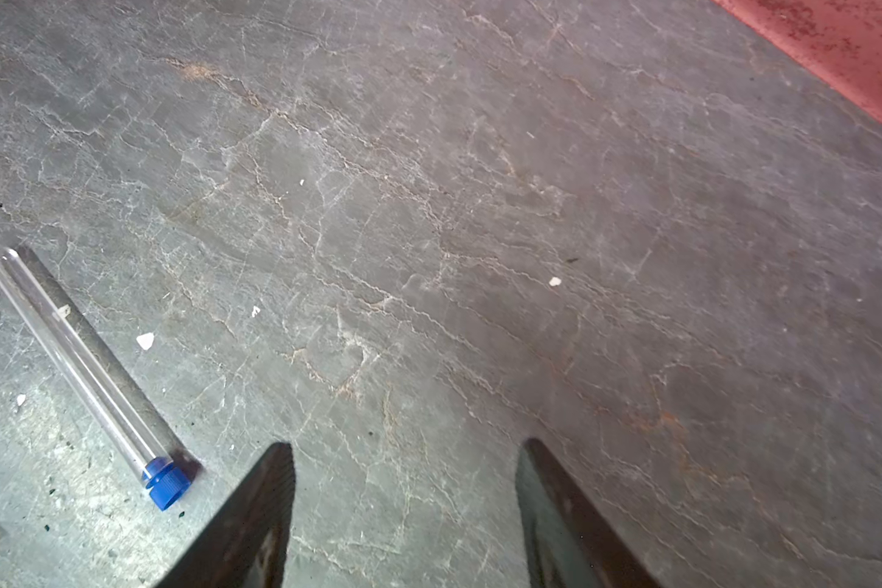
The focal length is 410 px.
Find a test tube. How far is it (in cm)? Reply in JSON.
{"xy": [137, 444], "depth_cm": 21.2}
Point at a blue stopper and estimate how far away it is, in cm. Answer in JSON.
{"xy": [166, 479], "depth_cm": 19.6}
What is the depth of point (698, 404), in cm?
24.2
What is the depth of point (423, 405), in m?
0.23
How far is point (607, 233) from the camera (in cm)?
27.1
